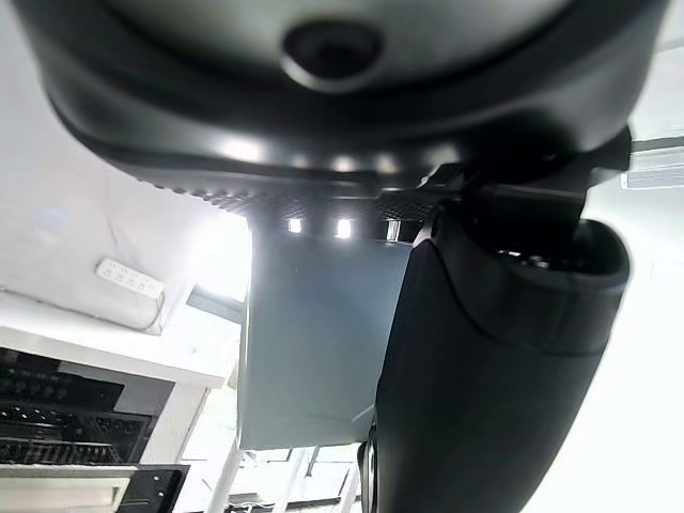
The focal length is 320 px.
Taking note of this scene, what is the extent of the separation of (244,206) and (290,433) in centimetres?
6.7

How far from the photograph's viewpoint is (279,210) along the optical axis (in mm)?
85

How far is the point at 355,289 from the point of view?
0.322ft

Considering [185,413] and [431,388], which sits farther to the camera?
[185,413]

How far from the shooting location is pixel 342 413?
9.9cm

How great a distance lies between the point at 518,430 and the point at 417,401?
20 mm

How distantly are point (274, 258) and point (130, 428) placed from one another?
99.4 centimetres

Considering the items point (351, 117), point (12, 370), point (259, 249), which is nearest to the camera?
point (351, 117)

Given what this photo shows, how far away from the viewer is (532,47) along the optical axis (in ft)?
0.14

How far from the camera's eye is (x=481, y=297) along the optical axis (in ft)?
0.19

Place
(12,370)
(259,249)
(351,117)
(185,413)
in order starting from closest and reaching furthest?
(351,117)
(259,249)
(12,370)
(185,413)

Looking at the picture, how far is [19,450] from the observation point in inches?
26.49

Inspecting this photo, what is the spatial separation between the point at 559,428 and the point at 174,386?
101.4cm

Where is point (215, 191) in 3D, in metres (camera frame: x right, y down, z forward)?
(-0.027, -0.015, 0.062)

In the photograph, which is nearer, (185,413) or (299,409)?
(299,409)

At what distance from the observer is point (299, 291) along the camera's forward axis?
0.314 feet

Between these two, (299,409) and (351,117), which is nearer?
(351,117)

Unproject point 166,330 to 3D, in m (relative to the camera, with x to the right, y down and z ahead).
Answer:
(-0.674, 0.212, 1.141)

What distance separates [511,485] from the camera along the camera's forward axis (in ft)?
0.22

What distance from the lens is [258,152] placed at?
0.06 meters

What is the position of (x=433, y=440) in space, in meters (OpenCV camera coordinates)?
(0.016, 0.036, 0.069)

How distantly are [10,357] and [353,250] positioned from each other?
0.91 metres

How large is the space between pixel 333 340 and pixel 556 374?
0.06m
